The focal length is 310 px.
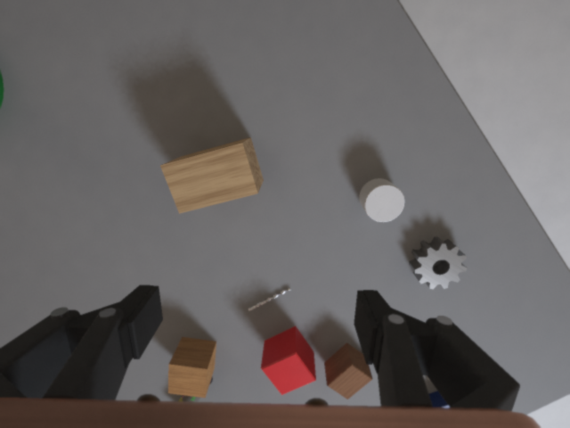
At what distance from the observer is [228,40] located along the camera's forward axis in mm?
238

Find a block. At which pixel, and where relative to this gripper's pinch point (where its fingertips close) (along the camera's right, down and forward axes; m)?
[289, 360], offset (0.014, 0.102, 0.168)

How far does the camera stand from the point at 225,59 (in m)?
0.242

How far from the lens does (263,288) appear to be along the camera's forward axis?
0.309m

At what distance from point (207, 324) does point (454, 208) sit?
0.268 m

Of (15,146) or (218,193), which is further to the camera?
(15,146)

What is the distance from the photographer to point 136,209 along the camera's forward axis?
285 mm

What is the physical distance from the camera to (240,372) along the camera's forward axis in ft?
1.131

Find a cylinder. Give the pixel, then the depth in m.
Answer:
(381, 200), 0.251 m

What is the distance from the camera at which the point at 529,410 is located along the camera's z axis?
351 millimetres

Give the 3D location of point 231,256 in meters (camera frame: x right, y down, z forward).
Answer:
(-0.052, 0.041, 0.298)

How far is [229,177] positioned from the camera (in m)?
0.227

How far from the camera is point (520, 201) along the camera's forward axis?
0.893 feet

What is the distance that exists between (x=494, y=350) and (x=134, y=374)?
395 mm

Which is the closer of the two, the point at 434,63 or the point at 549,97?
the point at 434,63

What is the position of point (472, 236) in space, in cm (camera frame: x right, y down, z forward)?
(17.3, 2.1, 28.4)

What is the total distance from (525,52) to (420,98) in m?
0.795

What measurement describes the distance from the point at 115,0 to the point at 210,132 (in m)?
0.115

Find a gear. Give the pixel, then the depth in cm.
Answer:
[441, 269], 28.6 cm

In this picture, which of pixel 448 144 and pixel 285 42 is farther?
pixel 448 144
